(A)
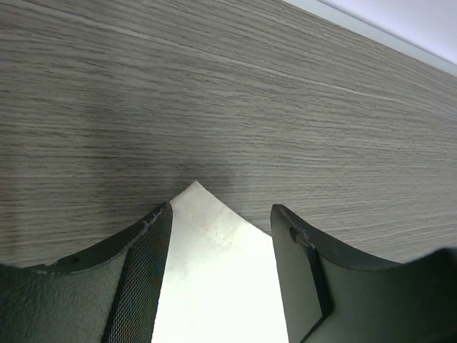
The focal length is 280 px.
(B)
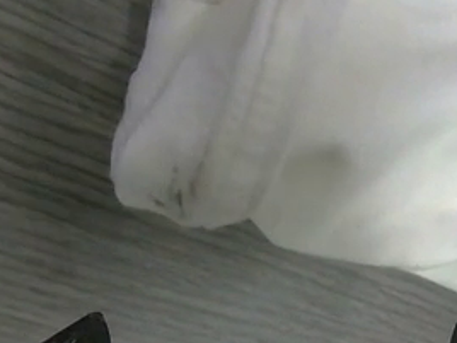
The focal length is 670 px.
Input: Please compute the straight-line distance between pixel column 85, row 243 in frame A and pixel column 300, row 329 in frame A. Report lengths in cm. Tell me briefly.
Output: They're about 10.5 cm apart.
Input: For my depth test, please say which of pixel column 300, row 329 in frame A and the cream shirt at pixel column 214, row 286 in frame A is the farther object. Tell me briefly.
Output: The cream shirt at pixel column 214, row 286 in frame A, it's more distant.
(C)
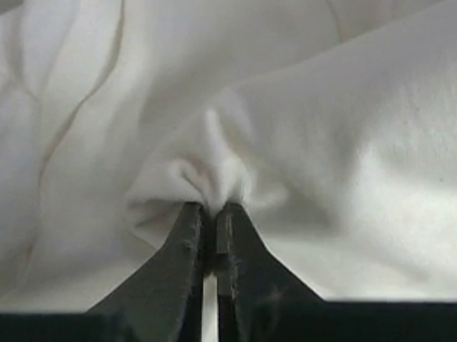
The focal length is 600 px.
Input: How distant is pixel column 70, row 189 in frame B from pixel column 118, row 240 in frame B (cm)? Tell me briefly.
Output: About 1.7 cm, straight-line.
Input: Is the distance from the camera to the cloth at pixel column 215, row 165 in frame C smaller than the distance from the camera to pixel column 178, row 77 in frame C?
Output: yes
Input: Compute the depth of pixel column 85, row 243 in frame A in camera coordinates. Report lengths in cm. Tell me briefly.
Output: 13.6 cm, roughly.
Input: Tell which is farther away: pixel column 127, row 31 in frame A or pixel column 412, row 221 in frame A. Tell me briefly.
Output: Pixel column 412, row 221 in frame A is the farther one.
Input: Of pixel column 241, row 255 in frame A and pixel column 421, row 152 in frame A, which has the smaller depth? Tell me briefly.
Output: Looks like pixel column 241, row 255 in frame A.
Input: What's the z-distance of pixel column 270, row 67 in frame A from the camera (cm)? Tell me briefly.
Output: About 17.2 cm.
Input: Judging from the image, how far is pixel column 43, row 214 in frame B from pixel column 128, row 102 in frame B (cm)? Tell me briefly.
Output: Approximately 3.3 cm.
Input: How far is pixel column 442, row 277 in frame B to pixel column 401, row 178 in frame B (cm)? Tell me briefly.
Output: 3.5 cm
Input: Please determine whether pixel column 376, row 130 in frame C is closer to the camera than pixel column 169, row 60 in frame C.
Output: yes
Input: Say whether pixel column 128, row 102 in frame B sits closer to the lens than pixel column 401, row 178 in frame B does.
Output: yes
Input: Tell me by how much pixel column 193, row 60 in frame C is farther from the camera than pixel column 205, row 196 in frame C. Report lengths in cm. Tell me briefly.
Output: Depth difference is 2.6 cm.
